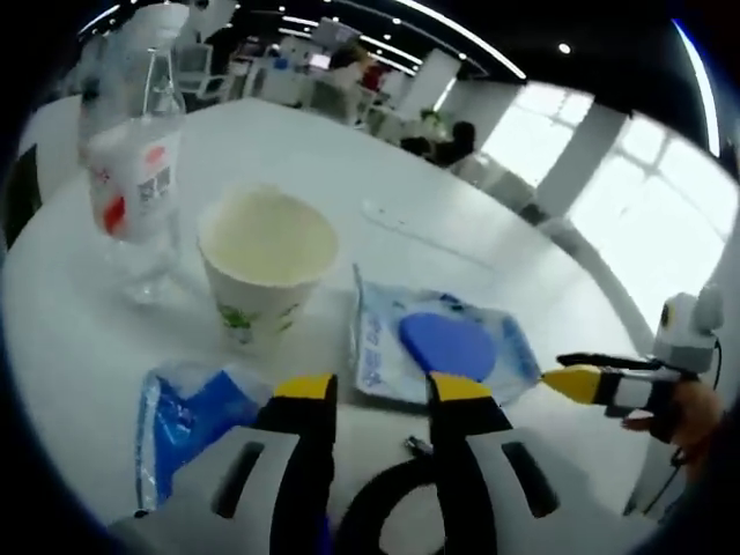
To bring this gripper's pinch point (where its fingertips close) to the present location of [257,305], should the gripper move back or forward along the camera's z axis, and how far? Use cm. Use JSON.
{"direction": "back", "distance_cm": 2.9}

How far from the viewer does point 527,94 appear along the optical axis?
2778mm

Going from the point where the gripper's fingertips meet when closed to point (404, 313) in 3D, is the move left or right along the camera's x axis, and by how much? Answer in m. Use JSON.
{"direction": "right", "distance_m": 0.024}

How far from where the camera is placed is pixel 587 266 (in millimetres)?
1777

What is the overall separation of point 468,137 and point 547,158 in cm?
144.2

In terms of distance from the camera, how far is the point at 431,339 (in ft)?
0.652

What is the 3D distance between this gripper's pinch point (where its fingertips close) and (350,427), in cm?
4.9

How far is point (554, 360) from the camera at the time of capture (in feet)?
0.938

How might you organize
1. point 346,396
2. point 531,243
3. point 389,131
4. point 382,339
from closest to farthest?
point 346,396 → point 382,339 → point 531,243 → point 389,131

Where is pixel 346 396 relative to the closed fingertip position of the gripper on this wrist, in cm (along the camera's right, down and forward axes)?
(-1.9, 3.1, 2.0)

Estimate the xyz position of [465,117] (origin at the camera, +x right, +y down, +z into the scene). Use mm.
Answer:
(1841, -3306, 4322)

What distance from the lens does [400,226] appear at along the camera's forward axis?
34.7cm

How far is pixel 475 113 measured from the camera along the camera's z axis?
13.267 feet

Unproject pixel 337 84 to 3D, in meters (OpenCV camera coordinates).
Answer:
(-0.325, -1.406, 1.451)

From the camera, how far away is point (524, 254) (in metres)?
0.583

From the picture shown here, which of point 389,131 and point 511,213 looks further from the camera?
point 389,131

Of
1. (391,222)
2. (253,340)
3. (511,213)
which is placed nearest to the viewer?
(253,340)

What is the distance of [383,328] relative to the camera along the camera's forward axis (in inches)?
7.43

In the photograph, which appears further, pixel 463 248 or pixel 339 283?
pixel 463 248

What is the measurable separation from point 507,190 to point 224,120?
7.696 ft

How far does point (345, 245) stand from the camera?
0.257 m

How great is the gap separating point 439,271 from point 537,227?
1150 mm

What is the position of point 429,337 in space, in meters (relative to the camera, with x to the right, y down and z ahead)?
(0.042, 0.056, 0.200)

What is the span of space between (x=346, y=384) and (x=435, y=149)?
2.485 meters

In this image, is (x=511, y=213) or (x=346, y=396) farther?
(x=511, y=213)

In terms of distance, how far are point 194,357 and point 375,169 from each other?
477 millimetres

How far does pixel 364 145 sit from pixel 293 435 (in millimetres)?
704
